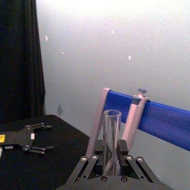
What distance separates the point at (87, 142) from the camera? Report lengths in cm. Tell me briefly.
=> The range from the camera to the point at (87, 142) is 67.6cm.
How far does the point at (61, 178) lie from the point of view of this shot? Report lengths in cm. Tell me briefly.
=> The point at (61, 178) sits 47.2cm from the camera.
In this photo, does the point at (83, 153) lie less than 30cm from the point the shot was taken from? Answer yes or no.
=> no
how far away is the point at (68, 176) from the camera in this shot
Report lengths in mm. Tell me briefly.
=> The range from the camera to the point at (68, 176) is 478mm.
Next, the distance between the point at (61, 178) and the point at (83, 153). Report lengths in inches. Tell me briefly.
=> A string stretched from the point at (61, 178) to the point at (83, 153) would measure 5.5in.
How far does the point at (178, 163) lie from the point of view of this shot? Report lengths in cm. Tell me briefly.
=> Measured from the camera, the point at (178, 163) is 41.1cm away.
